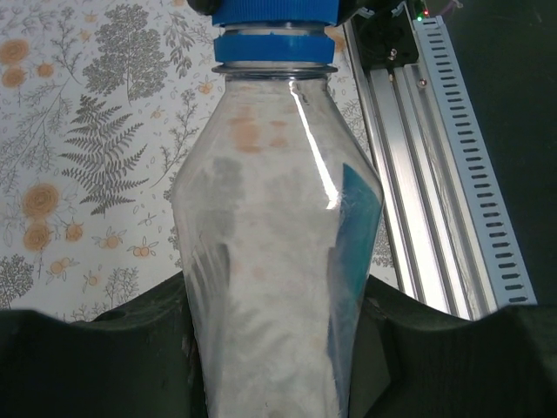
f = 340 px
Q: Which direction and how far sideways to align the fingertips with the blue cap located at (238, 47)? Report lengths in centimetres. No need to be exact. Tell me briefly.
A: Approximately 1 cm left.
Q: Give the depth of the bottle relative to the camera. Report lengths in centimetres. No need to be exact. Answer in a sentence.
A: The bottle sits about 7 cm away.
